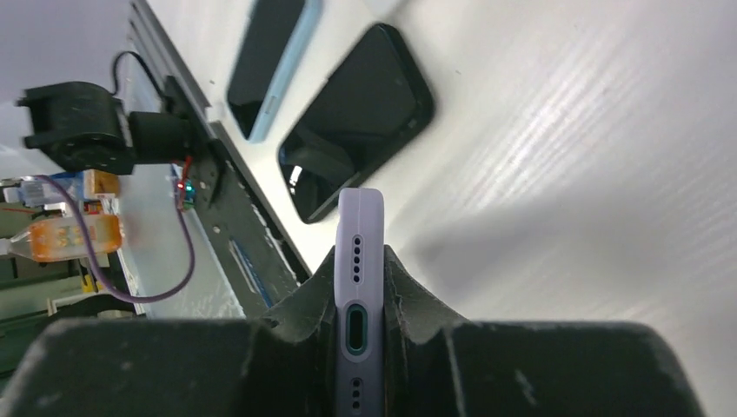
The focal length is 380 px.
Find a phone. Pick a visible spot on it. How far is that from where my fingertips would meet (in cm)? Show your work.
Where the fingertips would meet: pixel (362, 252), depth ~ 15.0 cm
Phone: pixel (359, 241), depth ~ 10.1 cm
Forward = object depth - fingertip depth = 10.1 - 15.0 = -4.9 cm
Right of the fingertips ~ 0.0 cm
Down from the fingertips ~ -0.8 cm
Straight-line distance = sqrt(forward**2 + right**2 + down**2) = sqrt((-4.9)**2 + 0.0**2 + (-0.8)**2) = 5.0 cm
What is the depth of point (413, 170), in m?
0.232
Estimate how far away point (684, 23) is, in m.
0.136
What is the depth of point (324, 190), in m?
0.282
